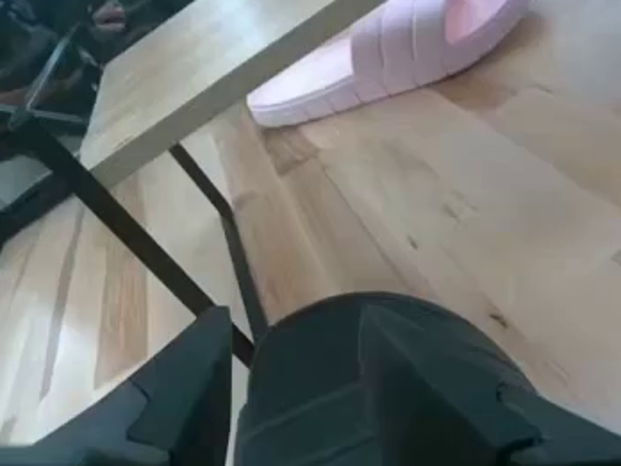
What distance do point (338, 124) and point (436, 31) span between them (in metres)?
0.103

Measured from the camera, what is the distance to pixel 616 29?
387 mm

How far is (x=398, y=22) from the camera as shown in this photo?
442 mm

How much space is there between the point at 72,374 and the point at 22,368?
76mm

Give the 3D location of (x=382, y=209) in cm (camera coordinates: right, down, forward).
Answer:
(4.4, -1.5, 36.9)

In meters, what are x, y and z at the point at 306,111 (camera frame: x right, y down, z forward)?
(-0.005, -0.105, 0.505)

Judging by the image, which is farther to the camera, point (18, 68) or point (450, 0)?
point (18, 68)

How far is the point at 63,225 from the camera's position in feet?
2.139

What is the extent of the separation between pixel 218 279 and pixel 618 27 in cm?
30.4

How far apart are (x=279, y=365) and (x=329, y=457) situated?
7.0 cm

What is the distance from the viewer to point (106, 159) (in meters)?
0.226

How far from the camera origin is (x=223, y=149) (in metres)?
0.568

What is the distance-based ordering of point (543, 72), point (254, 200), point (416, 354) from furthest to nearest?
point (254, 200), point (543, 72), point (416, 354)

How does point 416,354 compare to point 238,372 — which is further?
point 238,372

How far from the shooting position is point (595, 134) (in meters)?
0.326

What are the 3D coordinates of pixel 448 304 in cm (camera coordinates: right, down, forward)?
(6.5, 3.4, 28.7)

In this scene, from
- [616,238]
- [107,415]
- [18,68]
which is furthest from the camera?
[18,68]

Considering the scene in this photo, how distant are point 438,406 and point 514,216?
0.251 m

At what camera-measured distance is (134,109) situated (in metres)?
0.256

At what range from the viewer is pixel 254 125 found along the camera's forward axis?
57.7cm

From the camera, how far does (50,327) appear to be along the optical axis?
0.474 m

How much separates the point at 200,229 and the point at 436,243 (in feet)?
0.711

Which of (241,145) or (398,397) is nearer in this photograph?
(398,397)
